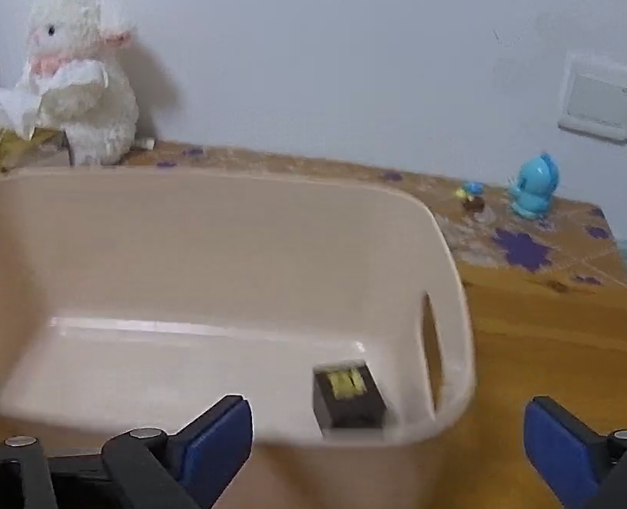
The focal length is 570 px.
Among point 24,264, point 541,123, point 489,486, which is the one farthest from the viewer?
point 541,123

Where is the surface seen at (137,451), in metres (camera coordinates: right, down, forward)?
(-0.030, 0.032, 0.089)

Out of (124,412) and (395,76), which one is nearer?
(124,412)

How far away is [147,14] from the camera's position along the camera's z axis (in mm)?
656

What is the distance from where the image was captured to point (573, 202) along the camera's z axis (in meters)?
0.64

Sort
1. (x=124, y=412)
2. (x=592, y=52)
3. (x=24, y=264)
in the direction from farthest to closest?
(x=592, y=52) > (x=24, y=264) > (x=124, y=412)

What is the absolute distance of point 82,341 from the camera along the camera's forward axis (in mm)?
382

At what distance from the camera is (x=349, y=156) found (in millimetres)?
689

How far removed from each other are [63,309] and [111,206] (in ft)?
0.31

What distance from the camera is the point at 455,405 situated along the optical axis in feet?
0.61

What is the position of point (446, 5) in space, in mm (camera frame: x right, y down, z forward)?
(138, -274, 575)

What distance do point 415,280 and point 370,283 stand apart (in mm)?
45

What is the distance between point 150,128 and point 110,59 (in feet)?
0.41

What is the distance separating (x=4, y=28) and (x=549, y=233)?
776 millimetres

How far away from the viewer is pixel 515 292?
18.33 inches

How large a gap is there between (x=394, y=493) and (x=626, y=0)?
0.58m

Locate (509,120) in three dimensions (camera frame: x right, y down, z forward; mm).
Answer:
(222, -156, 621)

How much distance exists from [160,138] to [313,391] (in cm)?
51.4

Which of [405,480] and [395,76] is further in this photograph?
[395,76]

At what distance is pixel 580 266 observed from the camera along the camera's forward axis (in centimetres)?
50.5

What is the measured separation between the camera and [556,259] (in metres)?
0.52

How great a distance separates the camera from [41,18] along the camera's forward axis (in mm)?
575
